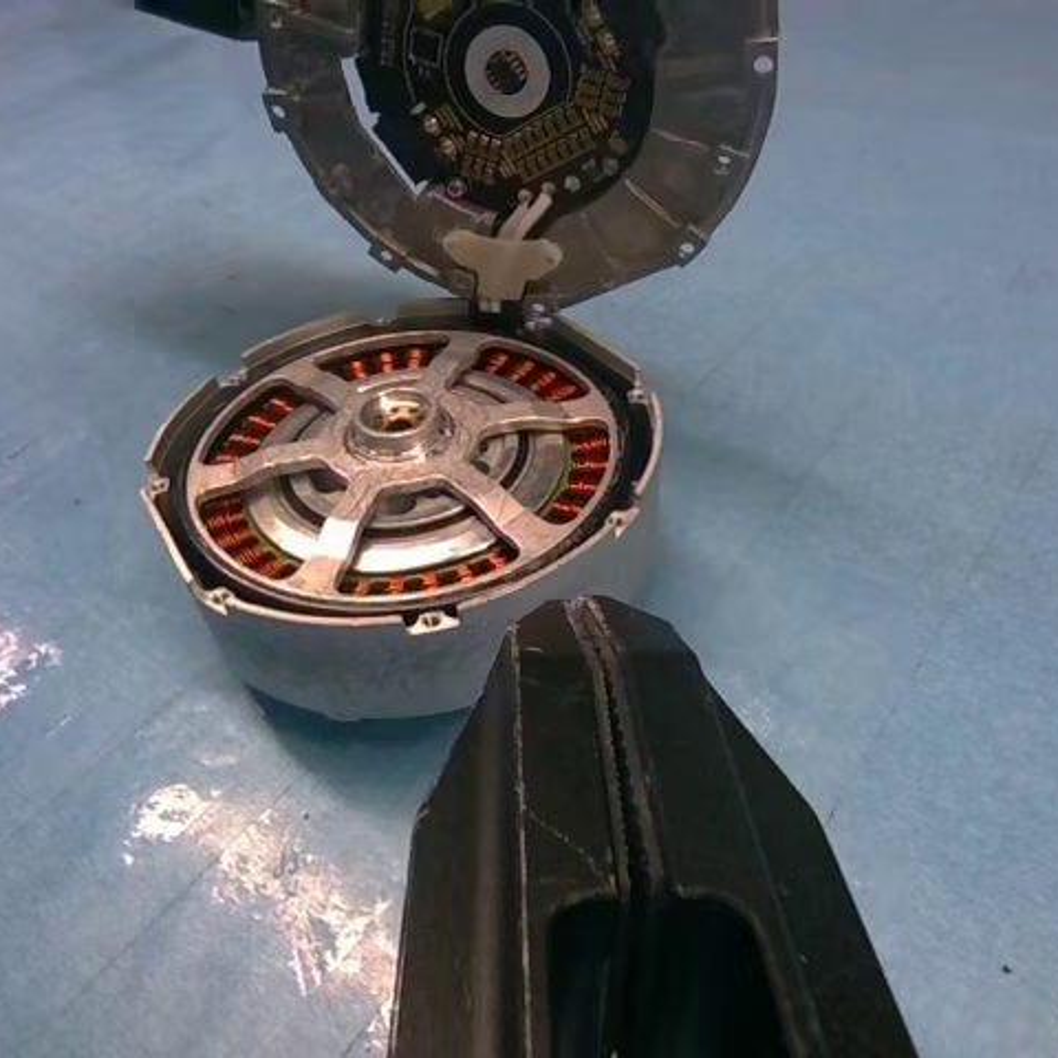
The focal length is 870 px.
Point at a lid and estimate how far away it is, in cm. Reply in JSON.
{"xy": [558, 153], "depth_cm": 17.6}
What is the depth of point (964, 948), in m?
0.13
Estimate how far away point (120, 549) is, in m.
0.21
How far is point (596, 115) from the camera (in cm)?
16.8
